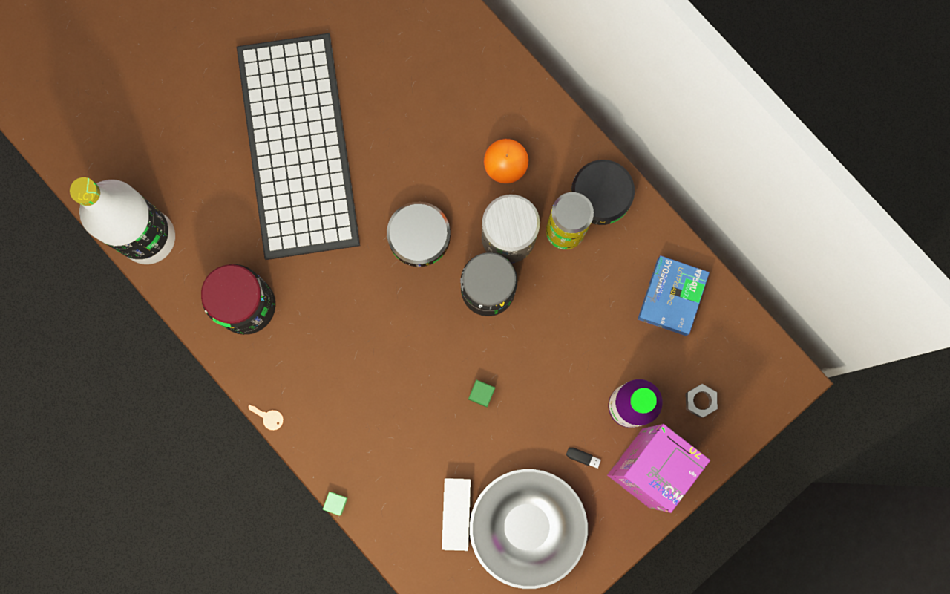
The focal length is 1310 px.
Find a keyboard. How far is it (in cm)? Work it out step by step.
Pixel: (297, 146)
Opposite edges: (282, 40), (312, 252)
Size in the image = √((312 − 282)² + (252 − 40)²) = 214 px
Real size ≈ 30.0 cm
Distance = focal length × real size ÷ size in the image = 1310 × 30.0 ÷ 214 = 183.6 cm
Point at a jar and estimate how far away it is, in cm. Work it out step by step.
Pixel: (237, 299)
Opposite edges: (219, 323), (257, 275)
Size in the image = √((257 − 219)² + (323 − 275)²) = 61 px
Real size ≈ 7.7 cm
Distance = focal length × real size ÷ size in the image = 1310 × 7.7 ÷ 61 = 165.4 cm
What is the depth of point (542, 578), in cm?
169.8
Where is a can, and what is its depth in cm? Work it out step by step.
Pixel: (569, 220)
Opposite edges: (550, 211), (587, 230)
Size in the image = √((587 − 550)² + (230 − 211)²) = 42 px
Real size ≈ 5.2 cm
Distance = focal length × real size ÷ size in the image = 1310 × 5.2 ÷ 42 = 162.2 cm
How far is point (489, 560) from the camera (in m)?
1.704
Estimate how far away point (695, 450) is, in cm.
155.9
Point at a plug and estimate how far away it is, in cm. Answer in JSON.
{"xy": [582, 457], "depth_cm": 174.2}
